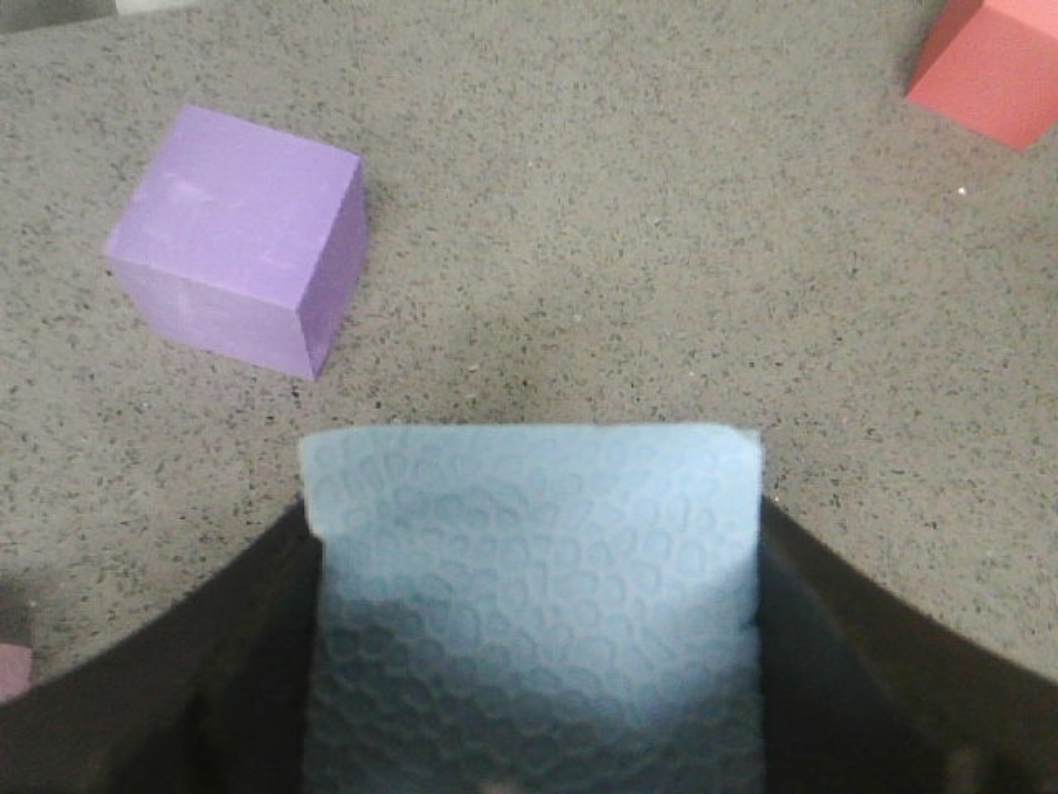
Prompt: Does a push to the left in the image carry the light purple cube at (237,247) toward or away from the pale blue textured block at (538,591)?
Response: away from

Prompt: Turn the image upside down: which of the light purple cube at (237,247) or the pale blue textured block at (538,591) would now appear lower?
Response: the light purple cube

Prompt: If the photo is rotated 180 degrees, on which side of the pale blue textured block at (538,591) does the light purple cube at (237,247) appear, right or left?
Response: right

